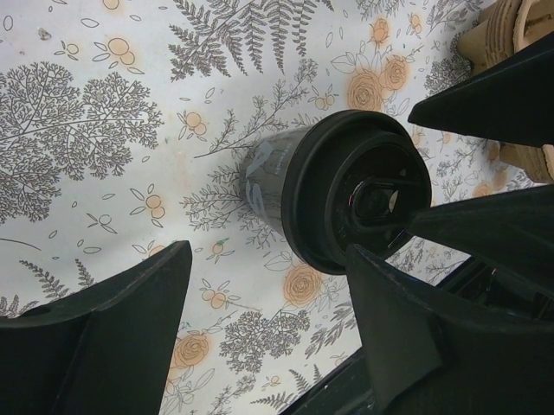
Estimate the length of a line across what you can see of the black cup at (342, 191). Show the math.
Actual size ≈ 9.2 cm
Opposite edges: (265, 221), (422, 161)
Size in pixels = √((422 − 265)² + (221 − 161)²) = 168 px
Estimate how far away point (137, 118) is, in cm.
21.2
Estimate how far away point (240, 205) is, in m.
0.256
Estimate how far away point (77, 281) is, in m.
0.213
